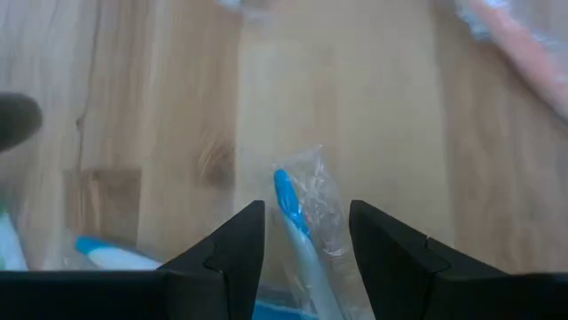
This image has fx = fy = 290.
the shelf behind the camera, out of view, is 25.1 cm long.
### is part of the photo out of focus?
yes, parts of it are blurry.

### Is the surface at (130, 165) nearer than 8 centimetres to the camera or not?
Nope

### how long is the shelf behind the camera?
it's 25.1 cm long.

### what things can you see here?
thin plastic-wrapped items, wooden surface, black gripper jaws

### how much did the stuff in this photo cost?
i can't tell what it cost just from a photo.

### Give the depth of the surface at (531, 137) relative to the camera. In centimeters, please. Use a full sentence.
Relative to the camera, the surface at (531, 137) sits at a depth of 11.2 centimetres.

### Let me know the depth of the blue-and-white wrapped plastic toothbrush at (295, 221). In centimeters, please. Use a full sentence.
The camera is separated from the blue-and-white wrapped plastic toothbrush at (295, 221) by 11.6 centimetres.

